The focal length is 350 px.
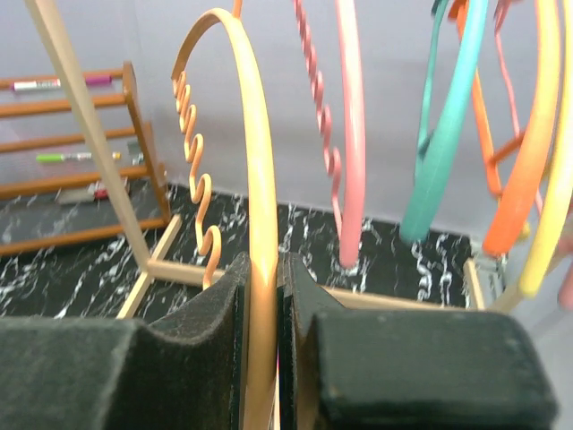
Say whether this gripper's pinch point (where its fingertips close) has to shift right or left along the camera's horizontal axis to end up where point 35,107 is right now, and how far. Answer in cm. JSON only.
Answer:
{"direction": "left", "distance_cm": 34.4}

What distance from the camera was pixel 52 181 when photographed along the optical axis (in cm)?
57.9

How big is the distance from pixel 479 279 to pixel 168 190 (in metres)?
0.677

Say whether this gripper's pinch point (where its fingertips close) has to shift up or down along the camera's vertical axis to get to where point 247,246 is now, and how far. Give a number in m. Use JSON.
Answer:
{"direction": "down", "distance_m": 0.040}

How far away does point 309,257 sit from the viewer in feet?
2.278

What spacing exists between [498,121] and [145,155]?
59.8 cm

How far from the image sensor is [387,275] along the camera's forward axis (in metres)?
0.671

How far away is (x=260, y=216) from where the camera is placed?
0.128m

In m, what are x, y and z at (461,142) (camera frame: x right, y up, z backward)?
(0.311, 0.134, -0.624)

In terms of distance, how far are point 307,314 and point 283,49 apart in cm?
58.8

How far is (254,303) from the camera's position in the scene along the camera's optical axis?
0.379 ft

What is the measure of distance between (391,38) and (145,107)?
49.1 centimetres

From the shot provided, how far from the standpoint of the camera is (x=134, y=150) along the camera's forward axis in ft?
2.111

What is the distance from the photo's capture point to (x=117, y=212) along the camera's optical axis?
514mm

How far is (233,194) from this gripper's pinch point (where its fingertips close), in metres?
0.671

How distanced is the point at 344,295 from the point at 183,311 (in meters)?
0.535

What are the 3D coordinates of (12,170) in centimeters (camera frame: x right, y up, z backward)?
(-47.6, 8.2, -60.3)

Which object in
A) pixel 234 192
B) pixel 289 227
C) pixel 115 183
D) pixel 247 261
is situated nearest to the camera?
pixel 247 261

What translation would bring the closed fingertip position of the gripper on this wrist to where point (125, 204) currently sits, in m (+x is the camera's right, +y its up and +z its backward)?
(-0.230, 0.037, -0.367)

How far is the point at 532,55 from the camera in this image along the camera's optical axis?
20.38 inches

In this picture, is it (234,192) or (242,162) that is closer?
(242,162)

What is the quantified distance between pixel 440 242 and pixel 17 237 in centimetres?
85.7

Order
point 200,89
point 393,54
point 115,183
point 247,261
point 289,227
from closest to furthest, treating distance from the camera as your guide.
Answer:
point 247,261 → point 115,183 → point 393,54 → point 200,89 → point 289,227

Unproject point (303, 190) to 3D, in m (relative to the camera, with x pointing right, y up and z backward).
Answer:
(0.035, 0.061, -0.774)

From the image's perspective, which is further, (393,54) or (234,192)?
(234,192)

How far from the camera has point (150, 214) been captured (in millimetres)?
751

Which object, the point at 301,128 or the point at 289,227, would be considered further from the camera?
the point at 289,227
